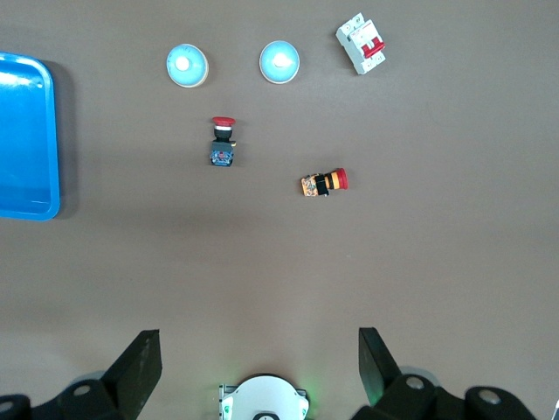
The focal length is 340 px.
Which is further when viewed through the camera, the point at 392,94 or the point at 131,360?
the point at 392,94

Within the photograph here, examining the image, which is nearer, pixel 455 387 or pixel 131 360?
pixel 131 360

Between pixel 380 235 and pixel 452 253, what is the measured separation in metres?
0.150

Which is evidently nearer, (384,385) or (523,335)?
(384,385)

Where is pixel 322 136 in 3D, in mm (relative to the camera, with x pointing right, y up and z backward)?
(71, 130, -583)

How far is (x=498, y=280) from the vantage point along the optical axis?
676mm

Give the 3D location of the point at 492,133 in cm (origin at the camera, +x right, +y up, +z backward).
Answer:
(37.1, 13.7, -59.1)

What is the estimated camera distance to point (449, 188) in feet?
2.027

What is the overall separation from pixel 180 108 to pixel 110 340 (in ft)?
1.601

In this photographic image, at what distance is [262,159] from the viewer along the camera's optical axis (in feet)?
1.940

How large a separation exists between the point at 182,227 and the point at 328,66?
0.379m

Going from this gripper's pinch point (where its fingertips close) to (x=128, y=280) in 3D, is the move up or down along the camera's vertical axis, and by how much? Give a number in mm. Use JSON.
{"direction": "down", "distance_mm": 73}

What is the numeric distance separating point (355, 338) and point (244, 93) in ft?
1.734

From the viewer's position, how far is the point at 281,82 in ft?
1.778

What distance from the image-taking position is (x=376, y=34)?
18.88 inches

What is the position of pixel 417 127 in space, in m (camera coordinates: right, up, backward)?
(0.236, 0.146, -0.584)

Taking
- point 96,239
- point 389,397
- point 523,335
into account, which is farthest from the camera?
point 523,335

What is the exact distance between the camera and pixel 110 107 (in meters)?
0.557

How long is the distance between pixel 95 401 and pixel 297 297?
1.941 feet

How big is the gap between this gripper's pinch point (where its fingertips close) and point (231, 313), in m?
0.541

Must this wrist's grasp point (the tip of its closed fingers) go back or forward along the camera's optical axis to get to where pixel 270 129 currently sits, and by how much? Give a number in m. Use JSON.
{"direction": "forward", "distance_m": 0.413}

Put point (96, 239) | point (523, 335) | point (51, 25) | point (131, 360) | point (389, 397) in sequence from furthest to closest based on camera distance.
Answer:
point (523, 335), point (96, 239), point (51, 25), point (131, 360), point (389, 397)

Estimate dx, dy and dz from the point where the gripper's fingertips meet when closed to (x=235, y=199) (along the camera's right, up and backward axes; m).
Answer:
(-0.072, 0.080, -0.446)

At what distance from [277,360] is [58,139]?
591mm

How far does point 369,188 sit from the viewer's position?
0.613 m

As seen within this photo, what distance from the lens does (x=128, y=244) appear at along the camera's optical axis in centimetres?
62.8

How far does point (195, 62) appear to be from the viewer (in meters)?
0.508
